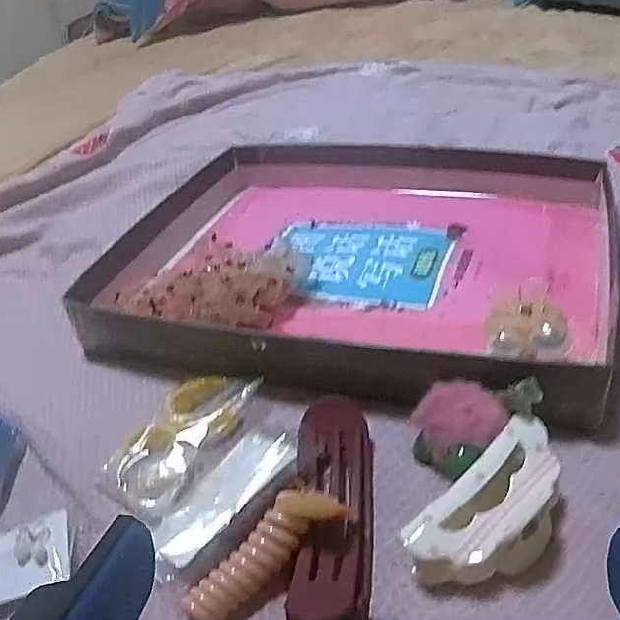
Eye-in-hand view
**Sweeping your eyes across from the left edge, would the pink pom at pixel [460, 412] be seen before or after the midpoint?**
after

**For the longest reach from an image edge to the pink pom, should the arm enter from the left or right edge?**
left

